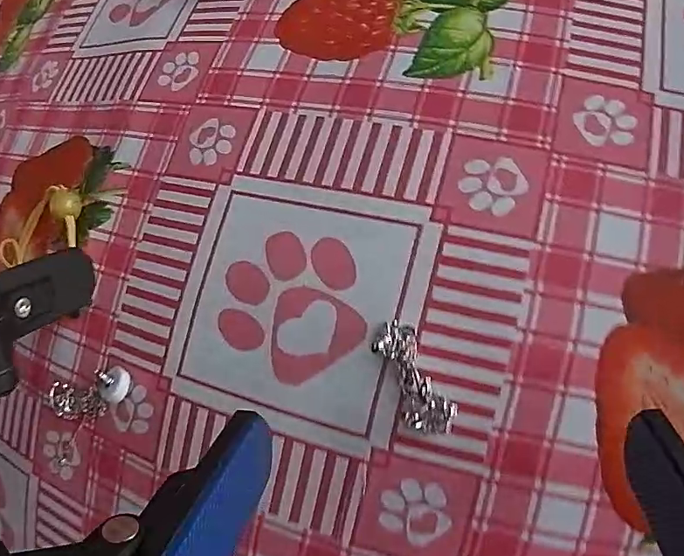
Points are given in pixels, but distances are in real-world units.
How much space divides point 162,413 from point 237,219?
0.066m

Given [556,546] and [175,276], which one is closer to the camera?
[556,546]

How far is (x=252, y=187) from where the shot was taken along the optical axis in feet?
0.563

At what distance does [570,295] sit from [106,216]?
0.534 feet

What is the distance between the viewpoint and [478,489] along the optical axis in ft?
0.424

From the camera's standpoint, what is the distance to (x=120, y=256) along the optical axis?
0.183 meters

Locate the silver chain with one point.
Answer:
[413,381]

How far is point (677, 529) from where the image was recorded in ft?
0.235

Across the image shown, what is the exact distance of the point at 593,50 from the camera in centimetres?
14.8

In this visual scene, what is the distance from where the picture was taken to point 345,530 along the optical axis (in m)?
0.138

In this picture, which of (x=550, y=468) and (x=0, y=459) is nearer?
(x=550, y=468)

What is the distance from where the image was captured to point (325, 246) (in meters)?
0.158

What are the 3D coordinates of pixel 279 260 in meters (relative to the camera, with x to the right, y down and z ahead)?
(-0.019, -0.005, 0.162)

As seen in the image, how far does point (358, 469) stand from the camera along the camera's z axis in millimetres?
140

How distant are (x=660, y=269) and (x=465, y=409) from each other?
66 mm

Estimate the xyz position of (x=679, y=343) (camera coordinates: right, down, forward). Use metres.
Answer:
(0.088, 0.018, 0.121)

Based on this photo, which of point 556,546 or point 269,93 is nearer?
point 556,546

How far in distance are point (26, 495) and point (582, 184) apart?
0.230 m
